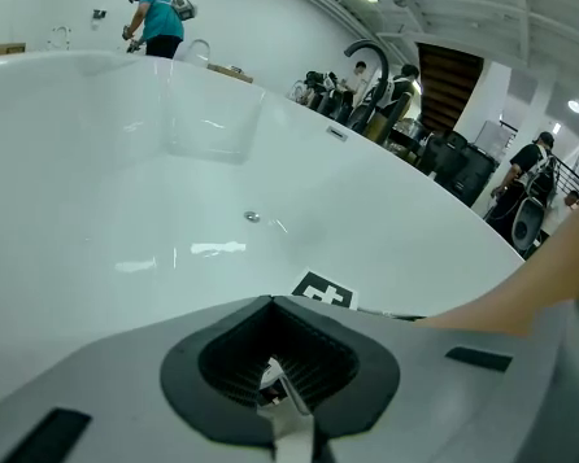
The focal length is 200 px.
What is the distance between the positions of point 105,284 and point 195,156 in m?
0.776

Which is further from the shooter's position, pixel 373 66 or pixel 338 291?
pixel 373 66

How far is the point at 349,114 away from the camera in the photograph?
2.158 ft

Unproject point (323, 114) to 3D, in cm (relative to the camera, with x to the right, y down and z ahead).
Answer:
(15.4, -48.4, 73.5)

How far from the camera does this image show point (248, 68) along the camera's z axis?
8.458ft

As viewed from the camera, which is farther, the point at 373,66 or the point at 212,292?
the point at 373,66

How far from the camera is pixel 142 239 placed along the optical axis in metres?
0.472

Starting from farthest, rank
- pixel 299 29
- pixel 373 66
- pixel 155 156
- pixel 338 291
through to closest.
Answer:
1. pixel 373 66
2. pixel 299 29
3. pixel 155 156
4. pixel 338 291

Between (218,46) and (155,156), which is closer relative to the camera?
(155,156)

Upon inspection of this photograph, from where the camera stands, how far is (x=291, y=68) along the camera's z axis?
2891mm

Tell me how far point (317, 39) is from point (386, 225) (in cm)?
416.4

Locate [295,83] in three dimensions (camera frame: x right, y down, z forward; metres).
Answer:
(0.169, -2.809, 3.138)

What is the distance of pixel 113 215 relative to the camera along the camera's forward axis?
0.474 metres

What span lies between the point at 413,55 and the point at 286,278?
201.03 inches

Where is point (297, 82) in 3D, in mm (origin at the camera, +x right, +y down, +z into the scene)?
(221, -2838, 3134)

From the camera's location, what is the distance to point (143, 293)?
387 mm

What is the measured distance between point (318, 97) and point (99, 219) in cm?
96.3

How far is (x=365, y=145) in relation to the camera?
576mm

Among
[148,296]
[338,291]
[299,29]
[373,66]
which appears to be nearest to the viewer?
[338,291]

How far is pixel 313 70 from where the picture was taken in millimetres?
3102

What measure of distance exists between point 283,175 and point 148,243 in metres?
0.607

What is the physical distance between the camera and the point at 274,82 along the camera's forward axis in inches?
116.28

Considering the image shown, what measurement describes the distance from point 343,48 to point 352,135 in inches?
168.24
